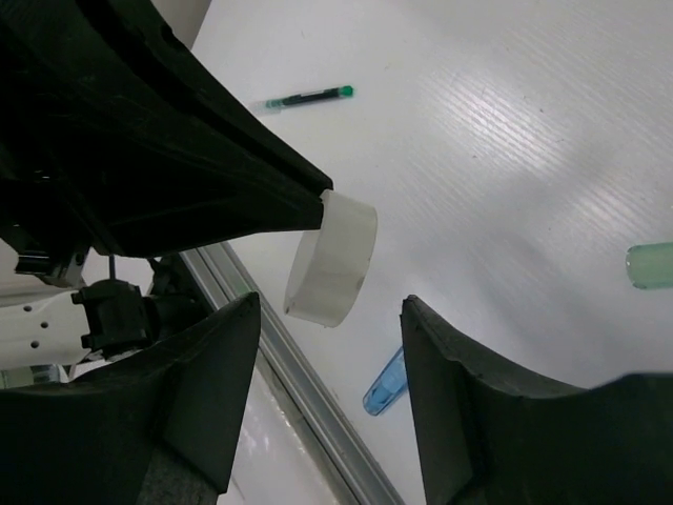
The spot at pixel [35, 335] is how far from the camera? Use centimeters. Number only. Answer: 37.9
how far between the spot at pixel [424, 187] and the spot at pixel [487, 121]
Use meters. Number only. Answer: 0.071
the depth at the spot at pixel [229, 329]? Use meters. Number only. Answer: 0.113
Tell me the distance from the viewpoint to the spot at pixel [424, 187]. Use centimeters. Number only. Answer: 34.8
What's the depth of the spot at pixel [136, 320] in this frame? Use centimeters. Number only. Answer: 44.7
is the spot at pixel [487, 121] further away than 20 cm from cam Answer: yes
